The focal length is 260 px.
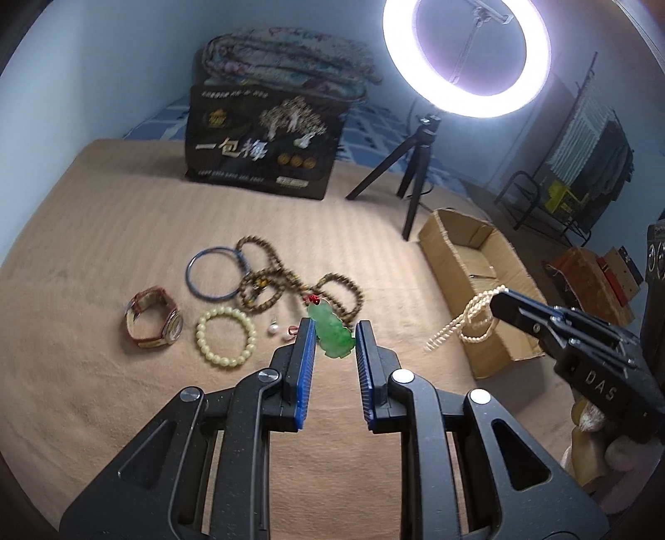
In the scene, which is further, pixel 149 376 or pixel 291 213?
pixel 291 213

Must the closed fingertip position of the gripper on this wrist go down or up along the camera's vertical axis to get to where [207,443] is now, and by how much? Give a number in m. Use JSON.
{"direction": "down", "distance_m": 0.019}

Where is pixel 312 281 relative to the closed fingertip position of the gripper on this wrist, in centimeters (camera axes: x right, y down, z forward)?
(-2.3, -1.3, 16.0)

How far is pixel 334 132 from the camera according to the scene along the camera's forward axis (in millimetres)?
345

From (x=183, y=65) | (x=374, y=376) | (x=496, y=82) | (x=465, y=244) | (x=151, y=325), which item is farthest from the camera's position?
(x=183, y=65)

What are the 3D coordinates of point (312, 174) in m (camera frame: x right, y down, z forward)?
(-0.031, -0.134, 0.376)

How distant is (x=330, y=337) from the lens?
11.4 centimetres

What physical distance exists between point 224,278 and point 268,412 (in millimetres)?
218

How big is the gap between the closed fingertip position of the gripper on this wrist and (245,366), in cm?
12.0

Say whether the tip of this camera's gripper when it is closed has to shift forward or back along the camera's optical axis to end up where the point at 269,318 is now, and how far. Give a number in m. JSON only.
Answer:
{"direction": "forward", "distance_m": 0.113}

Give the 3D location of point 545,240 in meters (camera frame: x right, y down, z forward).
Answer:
(1.896, -0.193, 1.702)

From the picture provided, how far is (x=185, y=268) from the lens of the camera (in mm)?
248

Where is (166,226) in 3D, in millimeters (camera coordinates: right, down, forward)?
(-213, -46, 275)

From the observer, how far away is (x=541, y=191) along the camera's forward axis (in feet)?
4.775

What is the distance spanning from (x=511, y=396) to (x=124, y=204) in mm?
602

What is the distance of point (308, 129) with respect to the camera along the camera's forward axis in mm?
338

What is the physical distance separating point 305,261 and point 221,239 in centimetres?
10.7

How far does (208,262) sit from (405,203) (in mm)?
385

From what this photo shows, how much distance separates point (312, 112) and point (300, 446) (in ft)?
1.294

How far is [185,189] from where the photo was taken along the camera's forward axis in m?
0.332

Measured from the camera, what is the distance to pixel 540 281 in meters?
1.179

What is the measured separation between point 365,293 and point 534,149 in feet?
7.856

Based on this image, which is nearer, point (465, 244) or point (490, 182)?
point (465, 244)

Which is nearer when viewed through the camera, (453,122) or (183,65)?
(183,65)

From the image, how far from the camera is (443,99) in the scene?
0.940ft

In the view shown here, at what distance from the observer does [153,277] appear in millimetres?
226

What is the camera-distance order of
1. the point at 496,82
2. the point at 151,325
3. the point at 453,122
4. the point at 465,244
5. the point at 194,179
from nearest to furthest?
the point at 151,325, the point at 496,82, the point at 194,179, the point at 465,244, the point at 453,122
